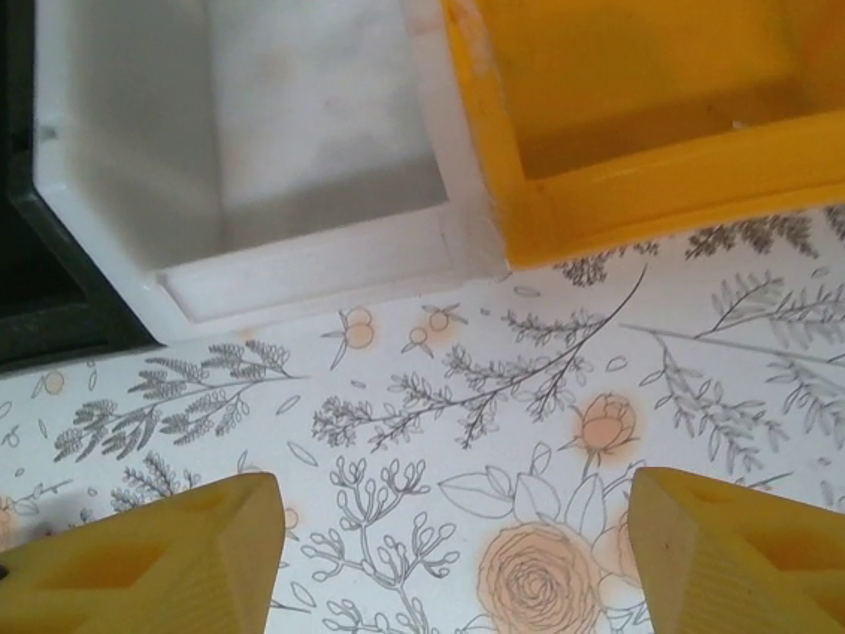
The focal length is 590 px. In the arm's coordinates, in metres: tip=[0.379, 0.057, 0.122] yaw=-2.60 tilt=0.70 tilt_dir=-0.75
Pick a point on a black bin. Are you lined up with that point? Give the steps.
Black bin: at (27, 321)
Where the gripper would land if lowered vertically: (526, 453)
Gap right in the image ≈ -0.160 m
Gap up in the image ≈ 0.045 m
Image right, in the arm's axes = (cos(yaw), sin(yaw)) = (cos(-2.60), sin(-2.60)) = (-0.857, -0.516)
Image up, in the arm's axes = (-sin(yaw), cos(yaw)) = (0.516, -0.857)
Move = gap right × image right + gap up × image up = -0.160 × (-0.857, -0.516) + 0.045 × (0.516, -0.857) = (0.160, 0.044) m
Target = tip + move = (0.379, 0.057) + (0.160, 0.044) = (0.539, 0.101) m
Distance to move = √(0.160² + 0.044²) = 0.166 m
Lined up (within 0.02 m)? 0.166 ≥ 0.02, so no
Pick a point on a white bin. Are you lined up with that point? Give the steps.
White bin: at (311, 269)
Where the gripper would land if lowered vertically: (526, 453)
Gap right in the image ≈ -0.062 m
Gap up in the image ≈ 0.058 m
Image right, in the arm's axes = (cos(yaw), sin(yaw)) = (cos(-2.60), sin(-2.60)) = (-0.857, -0.516)
Image up, in the arm's axes = (-sin(yaw), cos(yaw)) = (0.516, -0.857)
Move = gap right × image right + gap up × image up = -0.062 × (-0.857, -0.516) + 0.058 × (0.516, -0.857) = (0.083, -0.018) m
Target = tip + move = (0.379, 0.057) + (0.083, -0.018) = (0.462, 0.039) m
Distance to move = √(0.083² + (-0.018)²) = 0.085 m
Lined up (within 0.02 m)? 0.085 ≥ 0.02, so no
